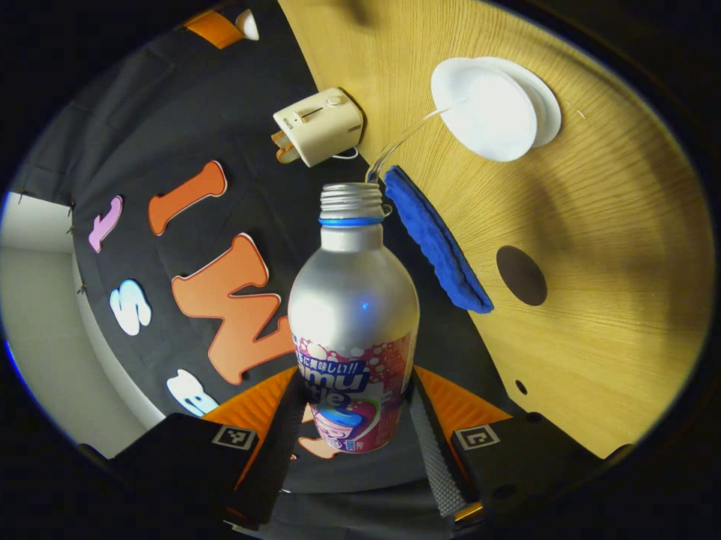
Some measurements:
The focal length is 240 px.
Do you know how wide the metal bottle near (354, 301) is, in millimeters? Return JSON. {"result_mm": 57}
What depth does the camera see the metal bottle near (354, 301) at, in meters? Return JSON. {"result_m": 0.090}
